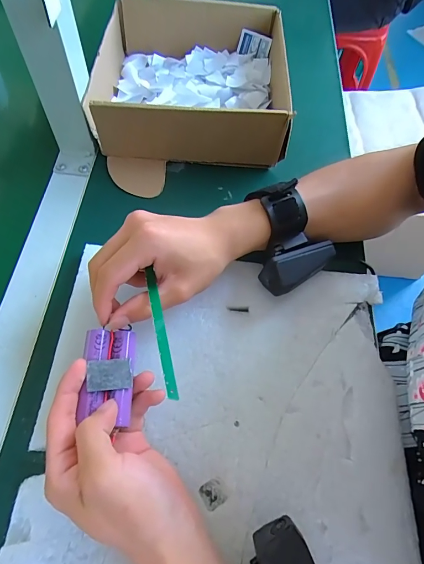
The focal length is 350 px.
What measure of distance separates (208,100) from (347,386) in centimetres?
34.8

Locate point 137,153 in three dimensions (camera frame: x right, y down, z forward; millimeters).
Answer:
(-83, -144, 387)

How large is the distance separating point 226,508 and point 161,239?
19.4 centimetres

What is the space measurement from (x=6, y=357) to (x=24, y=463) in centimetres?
8.5

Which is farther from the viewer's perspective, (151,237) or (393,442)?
(393,442)

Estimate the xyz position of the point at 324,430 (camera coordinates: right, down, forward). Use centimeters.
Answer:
(8.7, 11.5, 27.9)

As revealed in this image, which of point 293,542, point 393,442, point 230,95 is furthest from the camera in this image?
point 230,95

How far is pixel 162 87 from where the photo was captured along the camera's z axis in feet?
1.412

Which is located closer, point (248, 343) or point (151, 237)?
point (151, 237)

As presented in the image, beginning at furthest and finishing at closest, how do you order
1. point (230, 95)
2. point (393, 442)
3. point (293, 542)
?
point (230, 95)
point (393, 442)
point (293, 542)

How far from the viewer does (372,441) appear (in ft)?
0.915

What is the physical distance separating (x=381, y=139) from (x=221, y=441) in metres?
1.192

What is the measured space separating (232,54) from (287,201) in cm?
28.5

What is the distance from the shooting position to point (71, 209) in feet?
1.199

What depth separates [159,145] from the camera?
0.379 metres

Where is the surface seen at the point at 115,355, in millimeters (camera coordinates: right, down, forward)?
(-69, 52, 250)

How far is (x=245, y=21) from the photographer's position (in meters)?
0.442

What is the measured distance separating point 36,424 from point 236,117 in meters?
0.319

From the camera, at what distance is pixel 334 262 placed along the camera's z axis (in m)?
0.347

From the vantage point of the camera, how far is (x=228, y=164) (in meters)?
0.402

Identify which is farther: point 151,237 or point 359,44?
point 359,44

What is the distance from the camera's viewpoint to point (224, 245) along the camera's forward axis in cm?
28.5

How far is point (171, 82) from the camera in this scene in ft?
1.426
